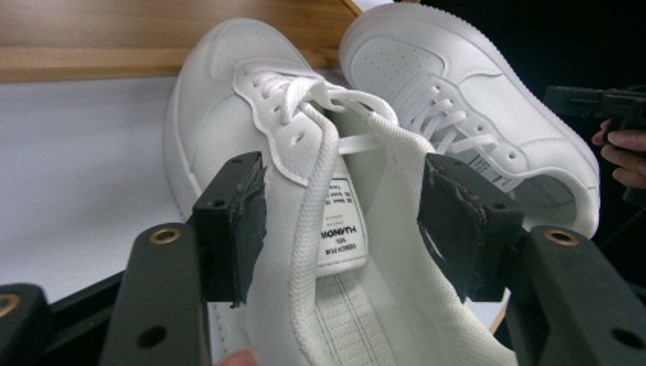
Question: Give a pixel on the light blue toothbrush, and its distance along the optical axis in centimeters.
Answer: No light blue toothbrush visible

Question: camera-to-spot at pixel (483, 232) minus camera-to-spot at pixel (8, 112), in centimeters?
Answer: About -10.2 centimetres

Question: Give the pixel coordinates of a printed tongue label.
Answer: (346, 221)

